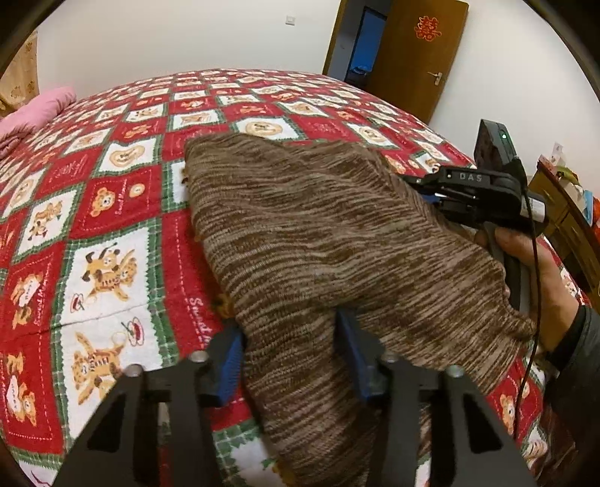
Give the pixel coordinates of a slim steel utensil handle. This image doesn't seem to have a slim steel utensil handle in it.
Estimate the distance between the camera and the brown marled knit sweater seen at column 300, row 225. It's roughly 137 mm from the lens.
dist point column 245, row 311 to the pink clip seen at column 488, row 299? This image doesn't seem to have a pink clip in it.
